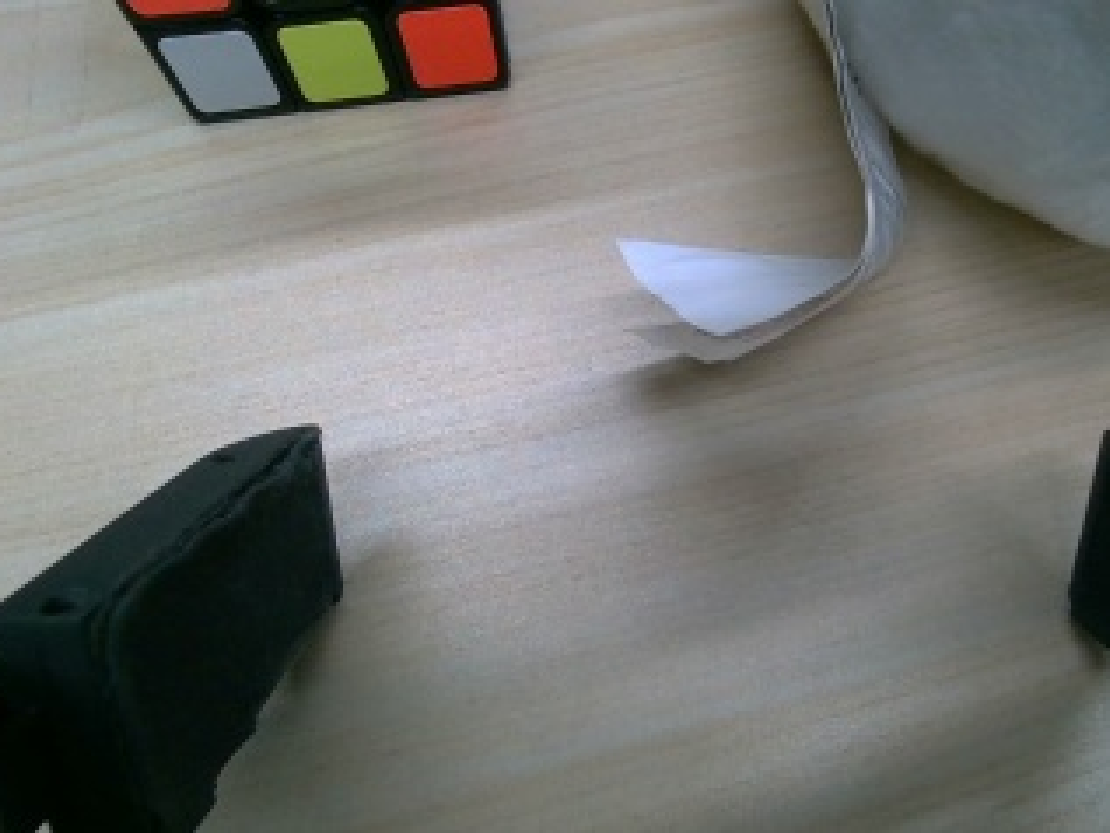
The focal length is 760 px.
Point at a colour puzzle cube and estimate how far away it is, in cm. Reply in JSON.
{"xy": [257, 57], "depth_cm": 12.2}
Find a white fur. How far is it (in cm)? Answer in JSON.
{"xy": [1083, 103], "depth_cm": 8.1}
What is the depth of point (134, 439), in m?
0.11
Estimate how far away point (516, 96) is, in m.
0.14
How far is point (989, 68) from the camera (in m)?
0.09
